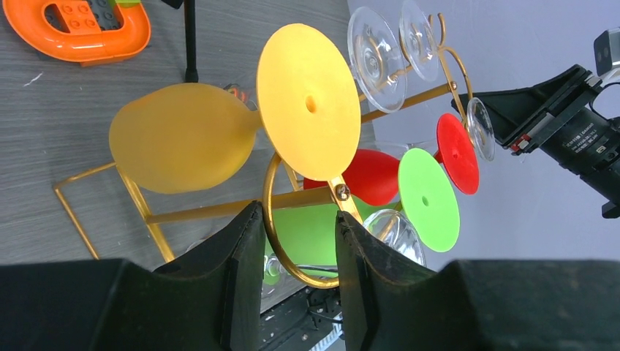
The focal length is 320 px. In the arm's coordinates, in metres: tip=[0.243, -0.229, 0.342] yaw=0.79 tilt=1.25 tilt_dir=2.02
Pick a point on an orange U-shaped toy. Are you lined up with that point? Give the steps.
Orange U-shaped toy: at (89, 45)
Spot straight below the gripper: (106, 237)
Error right in the image ≈ -0.054 m
Error up in the image ≈ 0.214 m
Image right, in the arm's axes = (cos(yaw), sin(yaw)) = (cos(0.79), sin(0.79)) = (0.704, 0.710)
Image up, in the arm's axes = (-sin(yaw), cos(yaw)) = (-0.710, 0.704)
Move = error right · image right + error up · image up = -0.054 · (0.704, 0.710) + 0.214 · (-0.710, 0.704) = (-0.190, 0.112) m
Target = tip + move = (0.243, -0.229) + (-0.190, 0.112) = (0.053, -0.117) m
Distance to move = √((-0.190)² + 0.112²) = 0.221 m
Lined up (within 0.02 m)? 0.221 ≥ 0.02, so no
